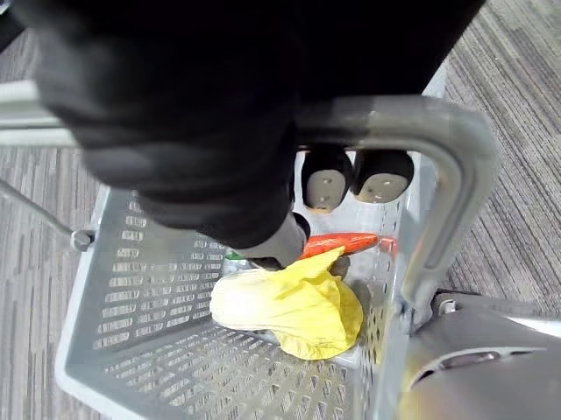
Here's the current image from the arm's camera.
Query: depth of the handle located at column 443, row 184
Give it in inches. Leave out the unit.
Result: 3.0
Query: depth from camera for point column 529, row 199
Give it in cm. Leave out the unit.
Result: 45.6
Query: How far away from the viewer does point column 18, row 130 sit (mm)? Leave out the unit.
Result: 97
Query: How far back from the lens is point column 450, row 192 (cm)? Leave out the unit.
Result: 7.8
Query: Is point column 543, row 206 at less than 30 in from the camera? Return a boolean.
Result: true
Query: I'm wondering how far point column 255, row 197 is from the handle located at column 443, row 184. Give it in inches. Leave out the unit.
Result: 2.2
